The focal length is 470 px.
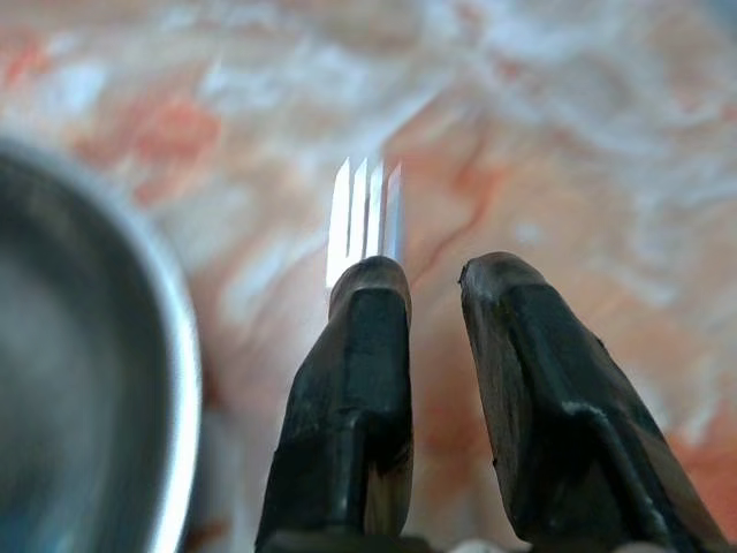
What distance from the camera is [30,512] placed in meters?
0.104

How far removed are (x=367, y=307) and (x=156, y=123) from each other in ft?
0.489

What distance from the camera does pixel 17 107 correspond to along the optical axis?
0.174m

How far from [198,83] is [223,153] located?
1.88 inches

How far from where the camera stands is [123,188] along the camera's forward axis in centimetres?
15.6

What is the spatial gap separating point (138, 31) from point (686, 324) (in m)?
0.261

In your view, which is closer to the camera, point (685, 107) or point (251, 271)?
point (251, 271)

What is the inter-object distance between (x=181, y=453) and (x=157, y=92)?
0.517 feet

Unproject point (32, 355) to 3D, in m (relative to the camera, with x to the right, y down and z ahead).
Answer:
(-0.087, 0.021, 0.120)

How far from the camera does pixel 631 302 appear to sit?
0.524 feet

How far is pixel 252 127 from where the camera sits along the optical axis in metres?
0.186

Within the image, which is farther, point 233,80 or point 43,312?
point 233,80

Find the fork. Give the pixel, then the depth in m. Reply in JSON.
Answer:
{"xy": [365, 218], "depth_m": 0.162}

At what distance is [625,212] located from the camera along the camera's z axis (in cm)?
18.7

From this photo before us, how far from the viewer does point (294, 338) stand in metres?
0.133

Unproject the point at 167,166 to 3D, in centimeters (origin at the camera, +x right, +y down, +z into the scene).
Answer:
(-7.2, -4.0, 16.7)

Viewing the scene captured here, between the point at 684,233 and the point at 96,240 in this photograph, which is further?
the point at 684,233

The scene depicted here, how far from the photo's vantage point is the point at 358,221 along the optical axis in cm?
16.0
